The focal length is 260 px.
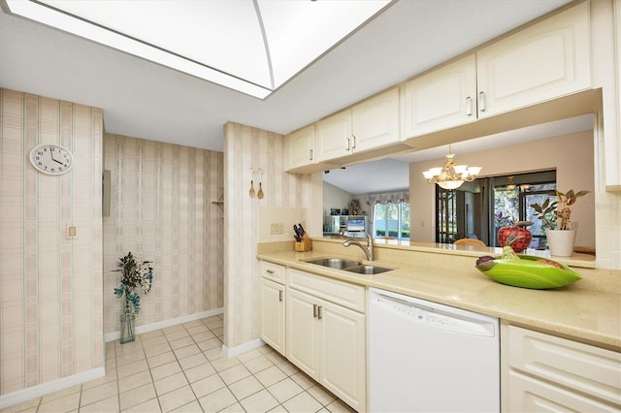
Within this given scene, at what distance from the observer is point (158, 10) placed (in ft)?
3.81

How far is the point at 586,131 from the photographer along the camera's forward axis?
3172 millimetres

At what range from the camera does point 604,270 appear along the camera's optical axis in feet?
3.88

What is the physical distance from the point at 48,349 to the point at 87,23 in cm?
217

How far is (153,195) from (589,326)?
350 cm

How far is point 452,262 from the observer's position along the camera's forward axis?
1.67m

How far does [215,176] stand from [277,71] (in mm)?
2281

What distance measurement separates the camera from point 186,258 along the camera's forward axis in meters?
3.17

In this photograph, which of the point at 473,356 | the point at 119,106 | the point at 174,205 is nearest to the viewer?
the point at 473,356

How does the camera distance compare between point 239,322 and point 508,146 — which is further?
point 508,146

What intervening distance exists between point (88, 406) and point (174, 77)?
87.3 inches

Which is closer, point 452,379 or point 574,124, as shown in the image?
point 452,379

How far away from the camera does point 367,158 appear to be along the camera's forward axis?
219cm

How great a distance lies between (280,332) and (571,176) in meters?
3.99

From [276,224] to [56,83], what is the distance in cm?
190

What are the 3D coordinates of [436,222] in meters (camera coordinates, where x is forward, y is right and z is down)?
(4.74, 2.32, 0.30)

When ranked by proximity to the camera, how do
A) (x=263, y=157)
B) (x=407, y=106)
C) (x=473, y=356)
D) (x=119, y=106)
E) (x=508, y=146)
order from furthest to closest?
(x=508, y=146)
(x=263, y=157)
(x=119, y=106)
(x=407, y=106)
(x=473, y=356)

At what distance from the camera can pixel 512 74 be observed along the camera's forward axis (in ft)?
3.94

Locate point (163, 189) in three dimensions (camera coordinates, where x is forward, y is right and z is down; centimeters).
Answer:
(304, -174, -20)

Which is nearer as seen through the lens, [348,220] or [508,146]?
[508,146]

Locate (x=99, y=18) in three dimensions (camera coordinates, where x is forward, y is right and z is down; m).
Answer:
(1.08, -0.89, -0.79)

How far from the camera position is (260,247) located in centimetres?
253

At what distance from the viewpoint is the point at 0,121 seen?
1732 mm
